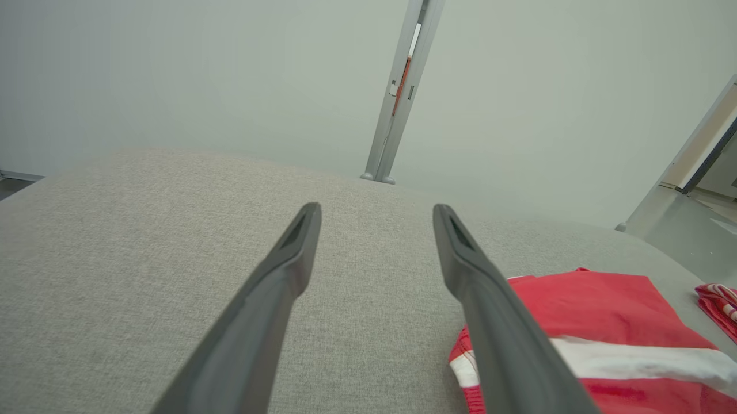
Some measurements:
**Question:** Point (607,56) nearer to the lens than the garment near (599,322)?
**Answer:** no

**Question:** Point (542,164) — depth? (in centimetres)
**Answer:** 86.1

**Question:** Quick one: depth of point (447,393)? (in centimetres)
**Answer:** 20.0

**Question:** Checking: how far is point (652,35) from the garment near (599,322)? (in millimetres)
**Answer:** 921

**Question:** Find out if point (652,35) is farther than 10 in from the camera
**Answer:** yes

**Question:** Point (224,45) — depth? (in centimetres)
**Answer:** 61.8

